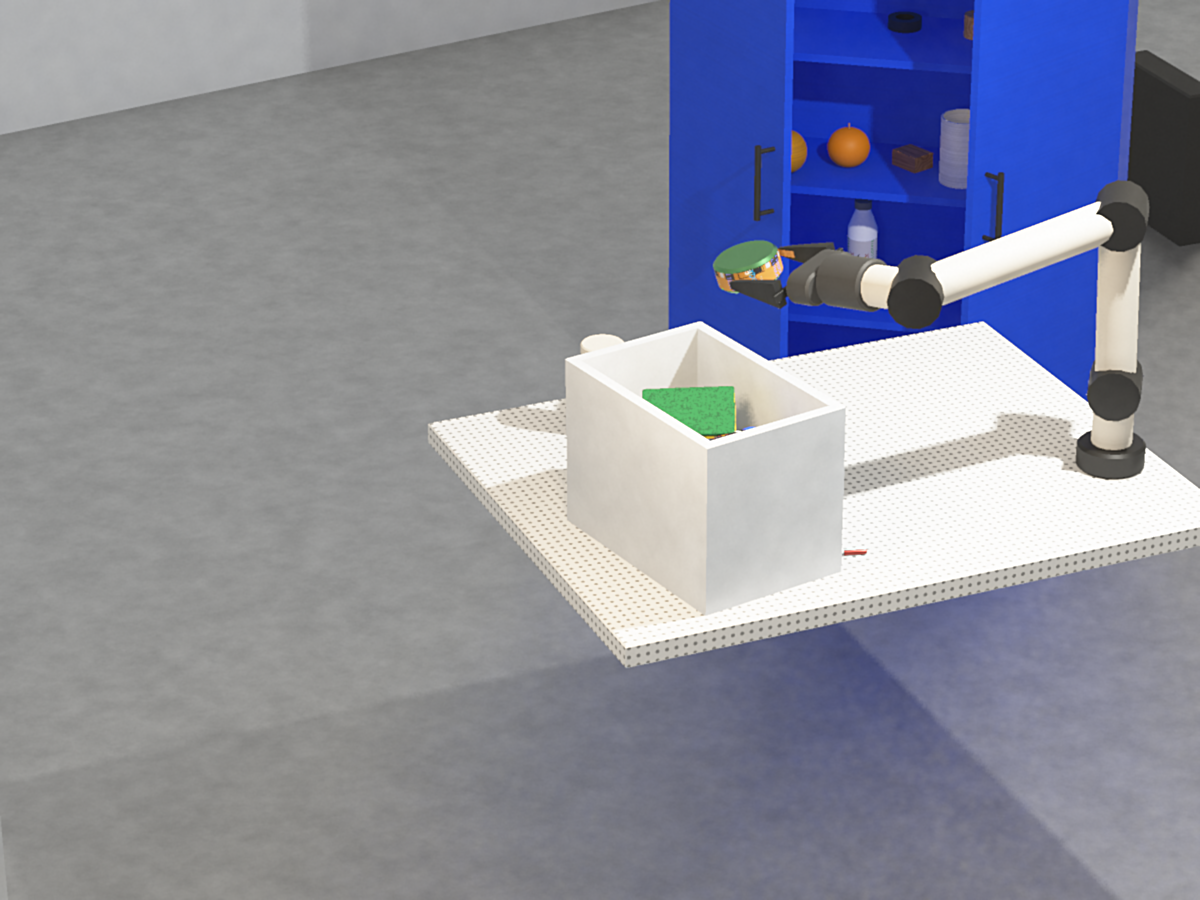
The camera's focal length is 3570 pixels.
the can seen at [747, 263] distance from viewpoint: 4.50 metres
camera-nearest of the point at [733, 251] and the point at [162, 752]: the point at [733, 251]
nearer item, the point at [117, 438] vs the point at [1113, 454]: the point at [1113, 454]
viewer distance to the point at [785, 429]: 4.16 metres
